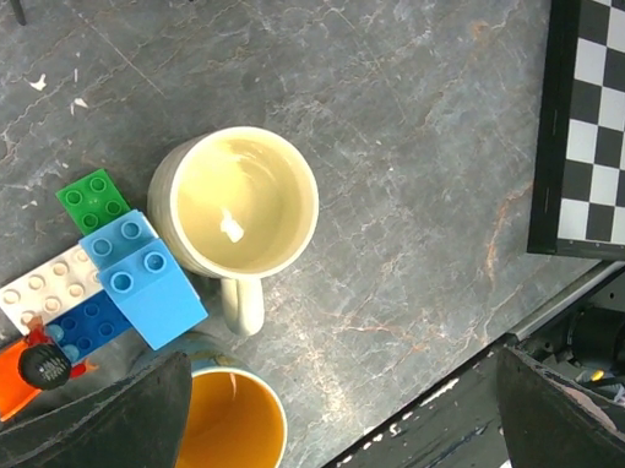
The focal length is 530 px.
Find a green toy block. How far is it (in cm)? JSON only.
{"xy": [92, 201], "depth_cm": 32.0}
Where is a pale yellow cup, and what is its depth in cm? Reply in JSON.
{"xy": [233, 190], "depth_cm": 39.0}
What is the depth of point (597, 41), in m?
0.476
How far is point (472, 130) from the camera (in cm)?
47.5
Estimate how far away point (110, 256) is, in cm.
25.9
